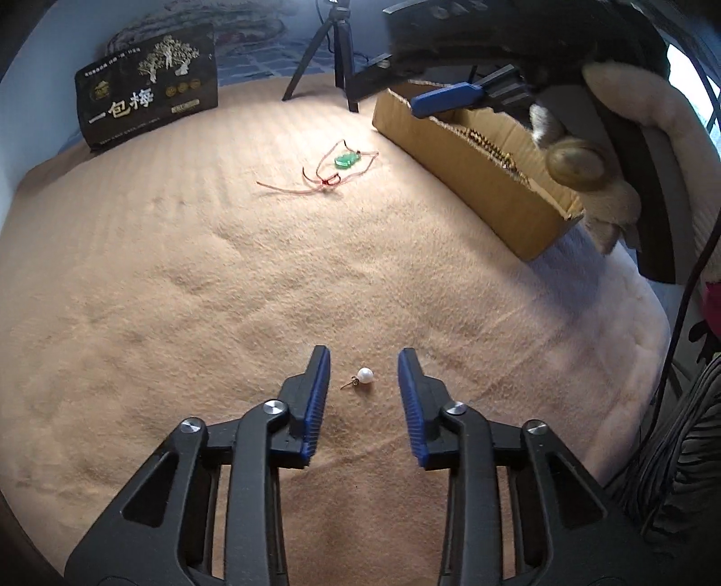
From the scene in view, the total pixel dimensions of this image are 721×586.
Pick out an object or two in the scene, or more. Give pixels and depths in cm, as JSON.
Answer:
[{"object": "pearl earring", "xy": [364, 376], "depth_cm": 14.1}, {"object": "tan blanket", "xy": [180, 280], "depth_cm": 16.1}]

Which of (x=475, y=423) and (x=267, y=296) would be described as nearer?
(x=475, y=423)

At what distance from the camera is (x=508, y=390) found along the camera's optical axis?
0.498 feet

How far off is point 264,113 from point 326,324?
32.9 centimetres

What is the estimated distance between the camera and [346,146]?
0.914 feet

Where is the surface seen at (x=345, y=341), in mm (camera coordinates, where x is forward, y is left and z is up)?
(157, 9, -33)

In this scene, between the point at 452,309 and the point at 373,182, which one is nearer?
the point at 452,309

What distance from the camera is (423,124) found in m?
0.235

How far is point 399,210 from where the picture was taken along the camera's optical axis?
0.227m

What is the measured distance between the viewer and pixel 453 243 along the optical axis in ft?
0.707

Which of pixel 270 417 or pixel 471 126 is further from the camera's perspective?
pixel 471 126

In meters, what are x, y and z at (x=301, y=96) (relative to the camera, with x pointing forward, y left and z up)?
(0.373, 0.099, 0.309)

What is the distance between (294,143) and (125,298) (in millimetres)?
229

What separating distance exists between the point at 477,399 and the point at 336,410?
84 millimetres

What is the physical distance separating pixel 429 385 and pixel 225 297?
0.131 meters

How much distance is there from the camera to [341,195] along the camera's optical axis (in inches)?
8.93

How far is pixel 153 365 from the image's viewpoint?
126 millimetres

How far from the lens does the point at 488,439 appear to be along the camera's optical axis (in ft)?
0.204
